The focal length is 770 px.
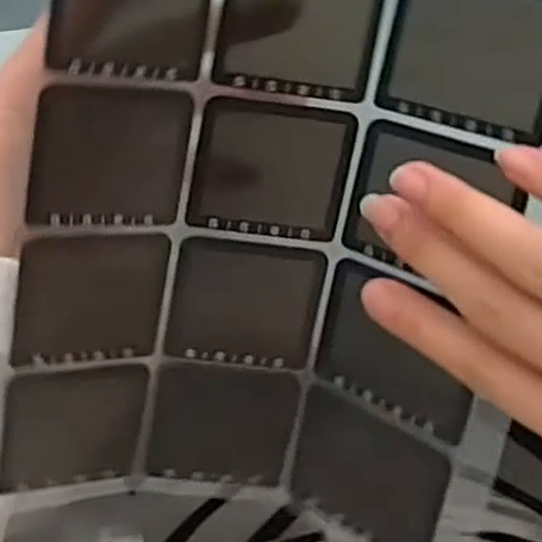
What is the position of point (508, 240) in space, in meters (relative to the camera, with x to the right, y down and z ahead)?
(0.066, -0.011, 0.234)

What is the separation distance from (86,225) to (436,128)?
122mm

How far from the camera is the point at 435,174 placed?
0.809ft

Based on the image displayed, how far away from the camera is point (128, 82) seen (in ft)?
0.797

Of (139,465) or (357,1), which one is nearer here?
(357,1)

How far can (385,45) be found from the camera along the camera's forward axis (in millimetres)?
264

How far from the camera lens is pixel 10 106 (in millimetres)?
242

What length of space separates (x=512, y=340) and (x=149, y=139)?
126 millimetres

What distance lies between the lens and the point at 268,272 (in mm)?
296

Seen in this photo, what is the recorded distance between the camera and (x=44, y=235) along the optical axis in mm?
254

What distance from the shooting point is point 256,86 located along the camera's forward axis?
262 mm

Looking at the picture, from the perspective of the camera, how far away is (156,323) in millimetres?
291

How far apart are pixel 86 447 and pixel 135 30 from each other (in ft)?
0.524

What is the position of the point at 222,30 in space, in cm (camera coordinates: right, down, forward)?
(-1.6, -8.1, 25.1)

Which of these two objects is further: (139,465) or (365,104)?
(139,465)

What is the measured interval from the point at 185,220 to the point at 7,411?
3.67 inches

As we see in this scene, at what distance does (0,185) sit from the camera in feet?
0.792

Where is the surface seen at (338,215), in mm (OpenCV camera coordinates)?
(24, -22, 289)

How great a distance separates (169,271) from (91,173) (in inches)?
2.02

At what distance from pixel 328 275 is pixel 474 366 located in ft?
0.205

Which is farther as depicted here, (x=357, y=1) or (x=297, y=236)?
(x=297, y=236)
